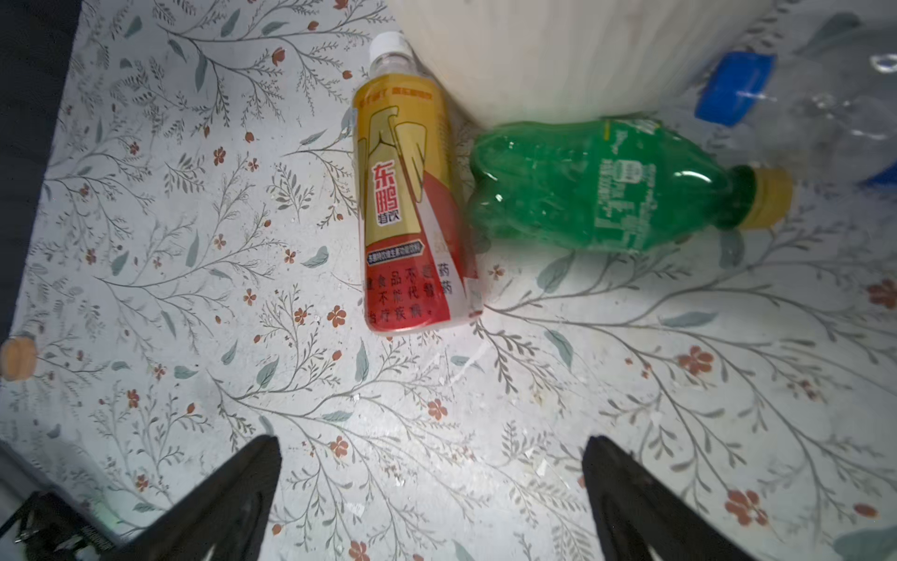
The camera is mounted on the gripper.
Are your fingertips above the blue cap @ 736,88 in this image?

no

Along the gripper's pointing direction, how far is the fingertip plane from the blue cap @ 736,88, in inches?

4.3 inches

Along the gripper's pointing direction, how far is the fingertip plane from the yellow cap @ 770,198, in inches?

3.5 inches

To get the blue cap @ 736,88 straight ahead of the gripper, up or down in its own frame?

up

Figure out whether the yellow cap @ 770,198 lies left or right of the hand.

right

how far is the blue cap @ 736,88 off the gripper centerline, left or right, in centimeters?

14.9 centimeters right

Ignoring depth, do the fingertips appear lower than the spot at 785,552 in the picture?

no

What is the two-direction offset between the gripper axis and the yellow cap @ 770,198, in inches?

6.6 inches right, 1.9 inches up

